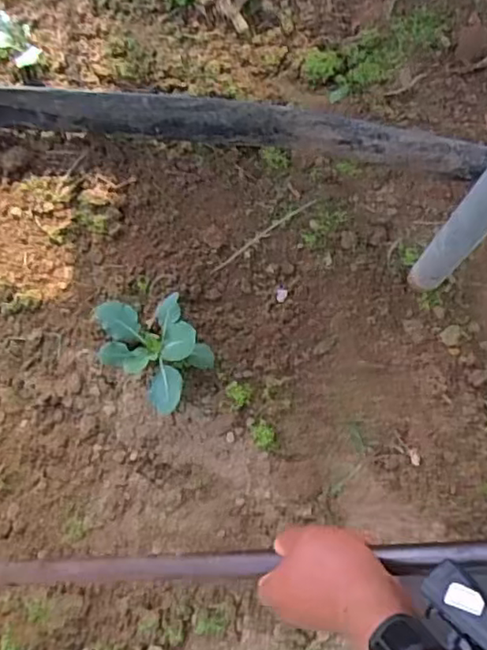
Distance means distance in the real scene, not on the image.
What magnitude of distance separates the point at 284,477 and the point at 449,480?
0.922 feet

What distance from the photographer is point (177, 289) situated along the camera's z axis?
3.880ft

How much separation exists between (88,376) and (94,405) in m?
0.052

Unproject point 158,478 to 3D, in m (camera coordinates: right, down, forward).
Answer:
(-0.147, 0.264, 1.110)

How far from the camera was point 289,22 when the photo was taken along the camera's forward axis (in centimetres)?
133.6

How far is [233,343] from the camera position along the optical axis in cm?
115.0

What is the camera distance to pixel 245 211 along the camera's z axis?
4.035ft

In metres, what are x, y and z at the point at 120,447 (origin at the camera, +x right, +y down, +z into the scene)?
(-0.213, 0.211, 1.113)

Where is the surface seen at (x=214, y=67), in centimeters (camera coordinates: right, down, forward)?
(-6.3, -55.2, 131.7)

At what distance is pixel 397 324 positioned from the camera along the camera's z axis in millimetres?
1172

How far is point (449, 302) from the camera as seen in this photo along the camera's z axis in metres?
1.174

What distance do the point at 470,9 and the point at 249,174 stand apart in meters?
0.617

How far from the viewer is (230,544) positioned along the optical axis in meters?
1.054

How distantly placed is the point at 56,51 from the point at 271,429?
93.4 cm

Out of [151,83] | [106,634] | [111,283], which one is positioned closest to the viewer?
[106,634]

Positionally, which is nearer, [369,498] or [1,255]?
[369,498]

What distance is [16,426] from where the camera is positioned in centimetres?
112.6

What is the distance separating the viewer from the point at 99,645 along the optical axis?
104.3cm

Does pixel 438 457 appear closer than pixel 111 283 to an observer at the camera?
Yes

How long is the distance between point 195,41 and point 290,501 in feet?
3.147

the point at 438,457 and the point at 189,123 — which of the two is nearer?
the point at 438,457

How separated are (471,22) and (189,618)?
1.290m

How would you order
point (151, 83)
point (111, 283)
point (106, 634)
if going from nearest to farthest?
point (106, 634) → point (111, 283) → point (151, 83)
